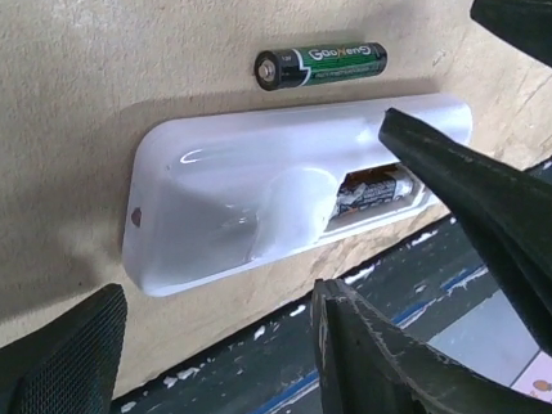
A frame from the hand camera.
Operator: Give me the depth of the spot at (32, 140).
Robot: About 4.5 inches.
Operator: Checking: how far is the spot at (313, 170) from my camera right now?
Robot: Roughly 5.8 inches.
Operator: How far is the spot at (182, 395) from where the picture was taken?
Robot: Somewhere near 8.3 inches.
